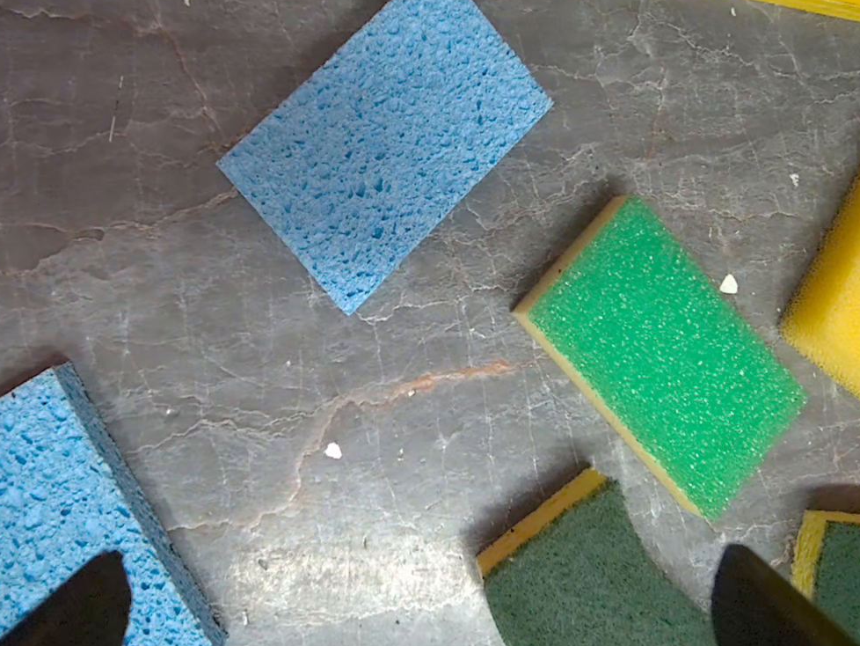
Q: For my lab report, what is the width of the bright green sponge seen at (629, 316)?
(1) 4.1 centimetres (2) 19.6 centimetres (3) 6.9 centimetres (4) 11.6 centimetres
A: (3) 6.9 centimetres
Q: need width of the blue sponge seen at (382, 140)
(1) 5.0 centimetres (2) 7.4 centimetres
A: (2) 7.4 centimetres
Q: longest dimension the bright green sponge seen at (629, 316)
(1) 11.7 centimetres (2) 5.7 centimetres
A: (1) 11.7 centimetres
Q: Length of the blue sponge seen at (382, 140)?
(1) 8.1 centimetres (2) 11.8 centimetres
A: (2) 11.8 centimetres
Q: How far from the camera would you say the bright green sponge seen at (629, 316) is?
(1) 24.4 centimetres (2) 12.3 centimetres
A: (1) 24.4 centimetres
